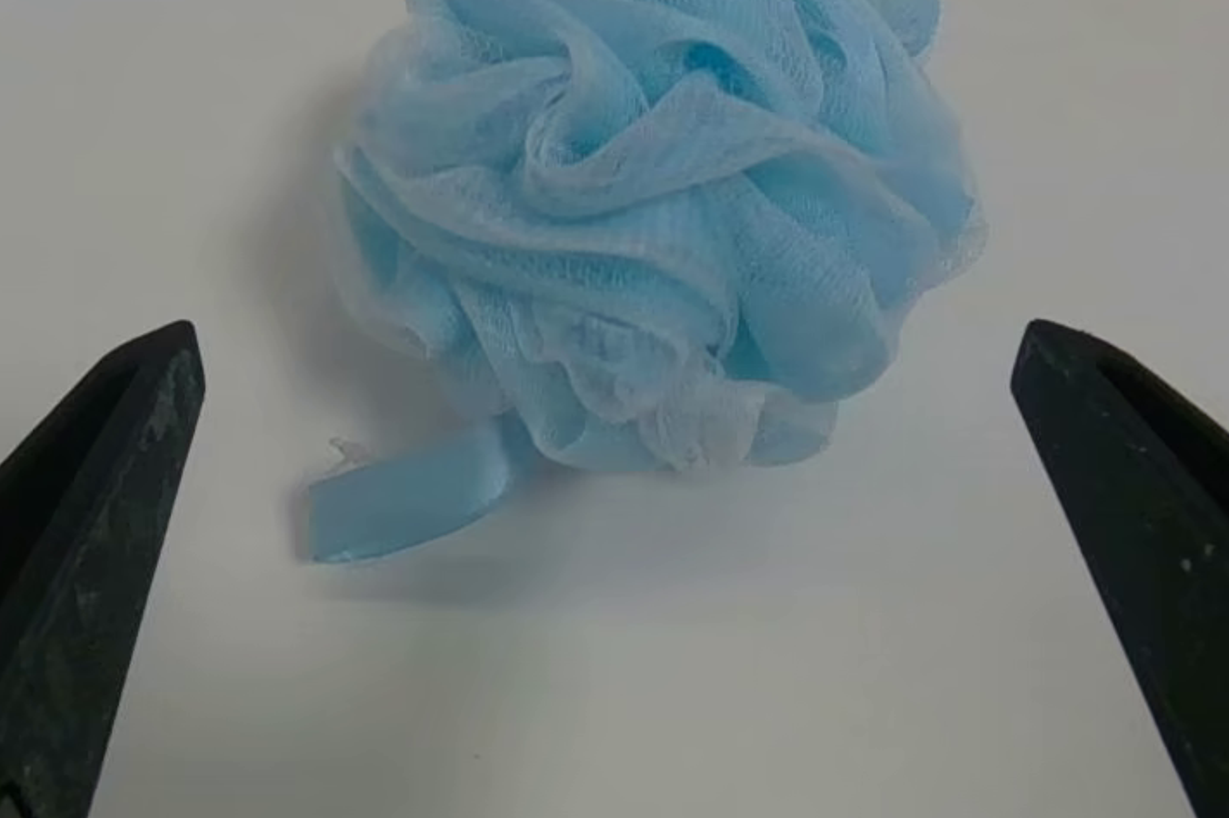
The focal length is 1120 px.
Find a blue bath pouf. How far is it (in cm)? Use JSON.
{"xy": [649, 168], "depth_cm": 18.3}
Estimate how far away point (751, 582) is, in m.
0.26
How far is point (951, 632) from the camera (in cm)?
24.9
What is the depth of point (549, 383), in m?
0.20
